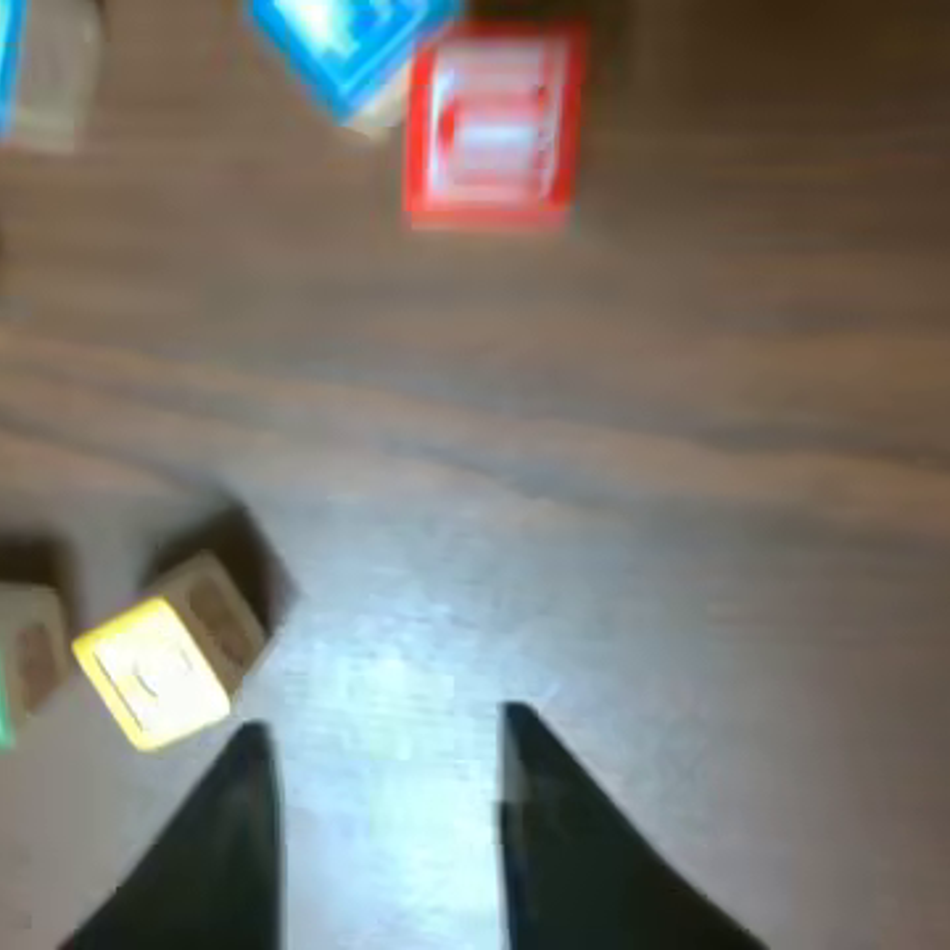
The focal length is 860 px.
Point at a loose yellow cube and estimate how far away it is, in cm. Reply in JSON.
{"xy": [164, 658], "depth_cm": 19.7}
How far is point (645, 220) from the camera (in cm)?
17.9
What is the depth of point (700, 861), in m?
0.213
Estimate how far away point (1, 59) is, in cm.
17.0
